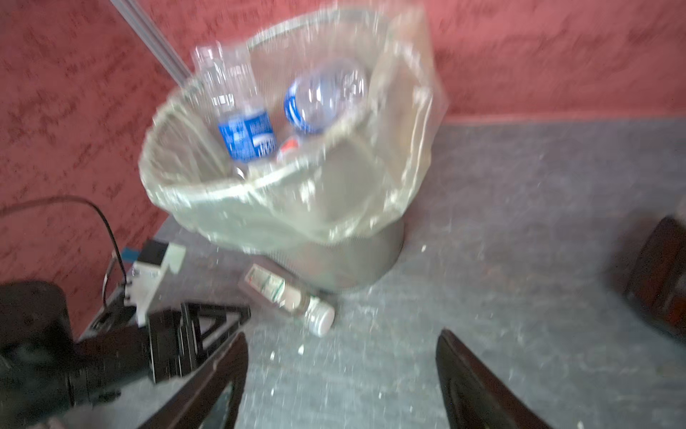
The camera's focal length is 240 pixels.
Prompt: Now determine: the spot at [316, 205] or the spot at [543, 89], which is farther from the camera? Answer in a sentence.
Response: It would be the spot at [543, 89].

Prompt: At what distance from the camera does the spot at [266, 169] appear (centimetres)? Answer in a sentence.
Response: That's 15.4 centimeters.

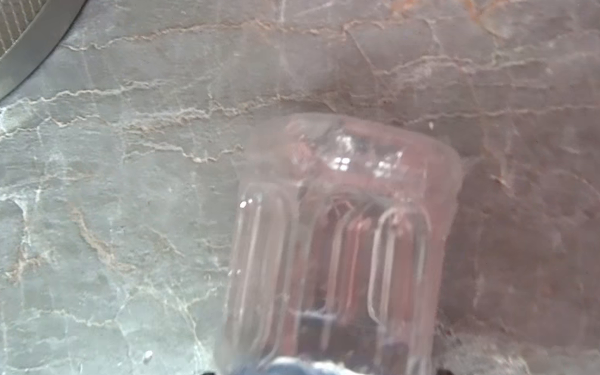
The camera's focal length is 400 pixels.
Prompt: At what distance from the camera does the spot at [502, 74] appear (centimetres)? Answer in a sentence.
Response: That's 15.4 centimeters.

